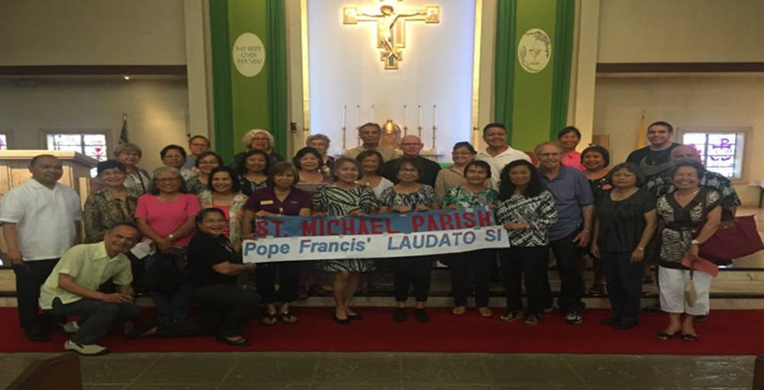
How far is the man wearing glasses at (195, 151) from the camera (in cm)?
478.9
